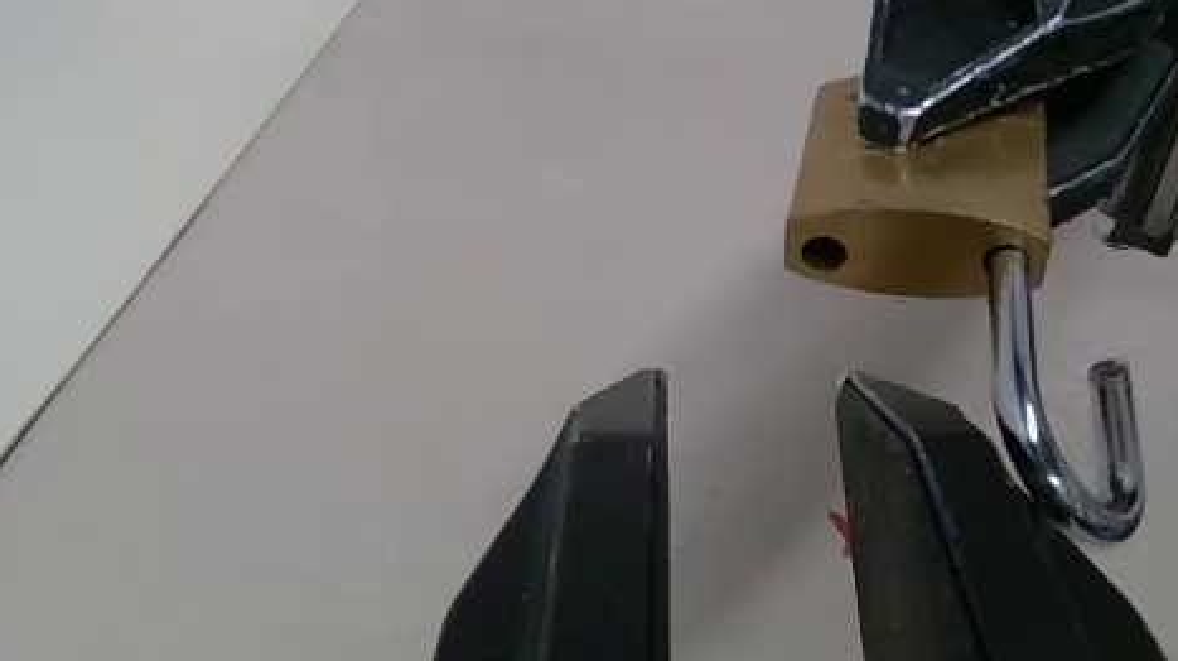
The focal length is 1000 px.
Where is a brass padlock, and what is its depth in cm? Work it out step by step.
Position in the image: (884, 220)
Edges: (798, 178), (1048, 210)
Size in the image = √((1048 - 798)² + (210 - 178)²) = 252 px
True size ≈ 2.3 cm
Depth = focal length × true size / size in the image = 1000 × 2.3 / 252 = 9.1 cm
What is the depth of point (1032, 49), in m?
0.089
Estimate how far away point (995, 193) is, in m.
0.091
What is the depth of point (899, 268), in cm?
9.5
